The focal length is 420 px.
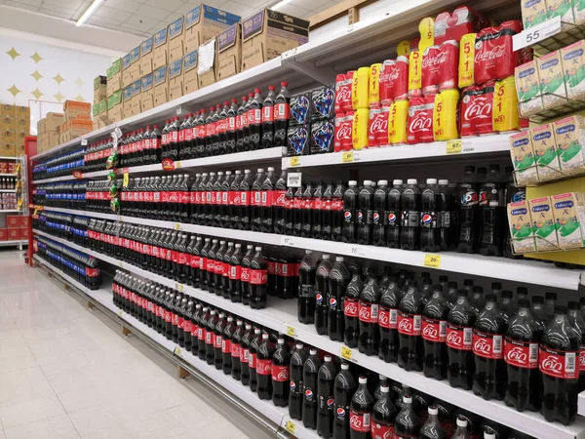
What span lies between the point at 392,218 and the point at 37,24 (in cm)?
1058

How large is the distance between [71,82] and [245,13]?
5.66 metres

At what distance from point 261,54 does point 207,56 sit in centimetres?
66

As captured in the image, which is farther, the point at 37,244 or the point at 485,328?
the point at 37,244

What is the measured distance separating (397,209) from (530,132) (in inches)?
24.2

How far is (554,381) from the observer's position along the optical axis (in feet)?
4.26

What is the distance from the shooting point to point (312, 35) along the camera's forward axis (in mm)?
2941

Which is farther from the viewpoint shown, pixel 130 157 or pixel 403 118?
pixel 130 157

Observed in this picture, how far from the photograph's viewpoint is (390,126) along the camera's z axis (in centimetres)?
174

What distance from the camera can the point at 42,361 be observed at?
3518 mm

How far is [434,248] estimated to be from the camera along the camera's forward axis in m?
1.66

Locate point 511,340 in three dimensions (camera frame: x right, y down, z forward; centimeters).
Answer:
(72, 40, 139)

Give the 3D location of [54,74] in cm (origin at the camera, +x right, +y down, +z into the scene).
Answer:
(-607, -369, 1070)

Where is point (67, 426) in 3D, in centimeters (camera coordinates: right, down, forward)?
(-137, 126, 256)

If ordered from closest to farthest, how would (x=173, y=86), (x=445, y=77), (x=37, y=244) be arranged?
(x=445, y=77)
(x=173, y=86)
(x=37, y=244)

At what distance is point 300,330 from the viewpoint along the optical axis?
86.0 inches

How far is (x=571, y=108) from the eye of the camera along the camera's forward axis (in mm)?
1224

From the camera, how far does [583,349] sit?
4.30 feet

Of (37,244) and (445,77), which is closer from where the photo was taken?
(445,77)

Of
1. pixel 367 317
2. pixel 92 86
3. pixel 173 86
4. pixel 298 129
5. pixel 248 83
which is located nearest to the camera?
pixel 367 317

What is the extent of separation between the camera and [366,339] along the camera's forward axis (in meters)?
1.85

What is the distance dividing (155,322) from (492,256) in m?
3.02

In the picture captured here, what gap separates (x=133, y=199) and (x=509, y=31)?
3510mm
